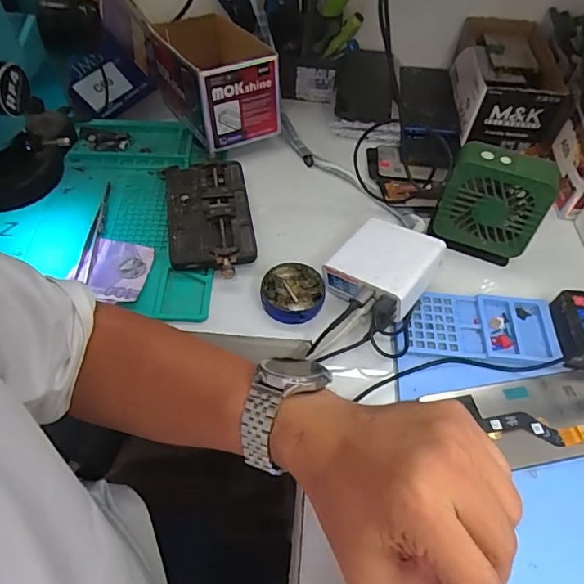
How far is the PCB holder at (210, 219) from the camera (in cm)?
50.8
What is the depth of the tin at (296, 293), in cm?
46.5
